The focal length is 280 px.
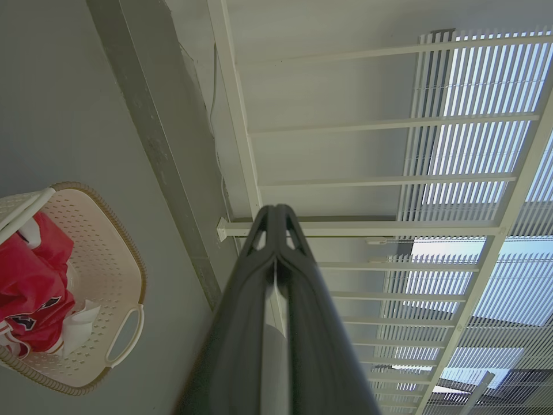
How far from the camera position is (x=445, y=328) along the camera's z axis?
4.345 ft

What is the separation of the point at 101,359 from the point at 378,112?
1075 mm

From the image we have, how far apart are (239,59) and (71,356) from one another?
2.515ft

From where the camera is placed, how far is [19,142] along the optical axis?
1.420 ft

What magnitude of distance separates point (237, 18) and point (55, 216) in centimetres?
79.7

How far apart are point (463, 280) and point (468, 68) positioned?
0.845m

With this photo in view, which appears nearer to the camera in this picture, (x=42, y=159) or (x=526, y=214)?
(x=42, y=159)

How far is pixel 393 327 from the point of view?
1.389 m

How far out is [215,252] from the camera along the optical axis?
1079mm

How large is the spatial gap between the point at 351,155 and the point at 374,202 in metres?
0.236

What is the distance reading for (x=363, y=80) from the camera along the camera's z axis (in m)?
0.979

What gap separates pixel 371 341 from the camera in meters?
1.435

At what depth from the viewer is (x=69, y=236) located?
19.04 inches

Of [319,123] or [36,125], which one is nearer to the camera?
[36,125]

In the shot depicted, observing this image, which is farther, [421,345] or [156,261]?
[421,345]

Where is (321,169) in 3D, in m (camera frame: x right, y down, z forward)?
(0.194, -0.165, 1.209)

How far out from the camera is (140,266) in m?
0.529

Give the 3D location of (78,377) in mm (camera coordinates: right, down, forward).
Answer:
(-302, 261, 411)

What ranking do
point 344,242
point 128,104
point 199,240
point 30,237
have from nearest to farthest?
point 30,237 < point 128,104 < point 199,240 < point 344,242

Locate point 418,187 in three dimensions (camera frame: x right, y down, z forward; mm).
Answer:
(517, -73, 1036)

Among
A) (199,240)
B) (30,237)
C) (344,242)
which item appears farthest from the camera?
(344,242)

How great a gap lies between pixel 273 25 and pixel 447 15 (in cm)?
52.6

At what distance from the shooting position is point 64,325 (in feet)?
1.443
